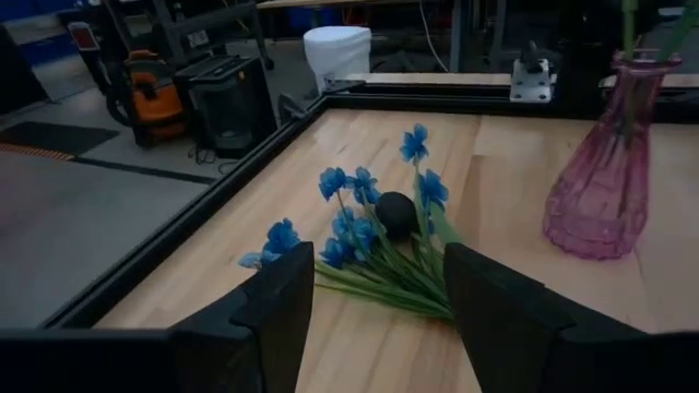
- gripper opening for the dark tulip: 3.0 cm
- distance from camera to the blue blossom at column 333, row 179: 30.1 cm
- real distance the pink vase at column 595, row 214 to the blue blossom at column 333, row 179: 20.1 cm
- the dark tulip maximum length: 4.4 cm
